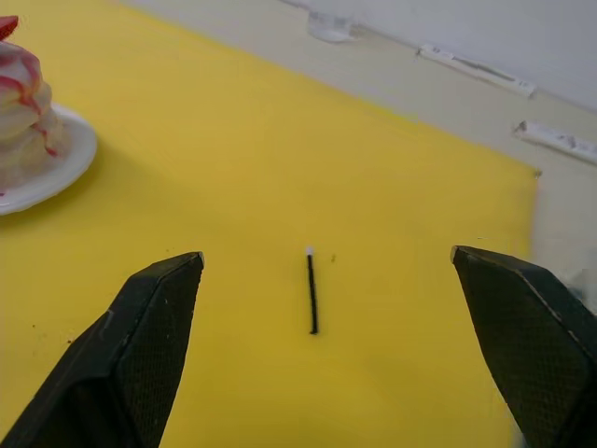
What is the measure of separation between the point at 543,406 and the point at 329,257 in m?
0.158

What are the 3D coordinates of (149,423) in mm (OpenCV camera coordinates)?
(-27, 36, 65)

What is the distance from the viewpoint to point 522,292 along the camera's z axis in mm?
72

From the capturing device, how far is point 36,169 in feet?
0.667

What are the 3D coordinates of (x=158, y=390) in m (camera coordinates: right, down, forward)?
(-0.027, 0.032, 0.069)

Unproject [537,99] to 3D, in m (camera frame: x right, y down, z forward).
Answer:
(0.349, -0.182, 0.527)

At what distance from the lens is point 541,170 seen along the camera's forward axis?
1.243 feet

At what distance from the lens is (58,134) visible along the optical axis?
0.716 ft

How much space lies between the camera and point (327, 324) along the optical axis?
189 mm

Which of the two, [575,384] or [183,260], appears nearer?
[575,384]

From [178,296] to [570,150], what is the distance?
1.632 ft

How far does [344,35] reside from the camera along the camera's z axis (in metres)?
0.540

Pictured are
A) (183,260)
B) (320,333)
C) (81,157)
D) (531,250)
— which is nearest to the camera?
(183,260)

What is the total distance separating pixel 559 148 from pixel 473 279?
0.435 metres

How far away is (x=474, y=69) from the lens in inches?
21.70

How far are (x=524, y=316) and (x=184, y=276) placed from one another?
74mm

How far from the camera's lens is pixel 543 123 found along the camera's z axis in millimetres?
470

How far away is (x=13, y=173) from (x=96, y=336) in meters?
0.184

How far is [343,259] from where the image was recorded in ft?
0.729

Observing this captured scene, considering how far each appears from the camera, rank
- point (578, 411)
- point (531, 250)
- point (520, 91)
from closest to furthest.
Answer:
point (578, 411) → point (531, 250) → point (520, 91)

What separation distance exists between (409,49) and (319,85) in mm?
261

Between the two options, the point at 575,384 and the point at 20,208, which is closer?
the point at 575,384
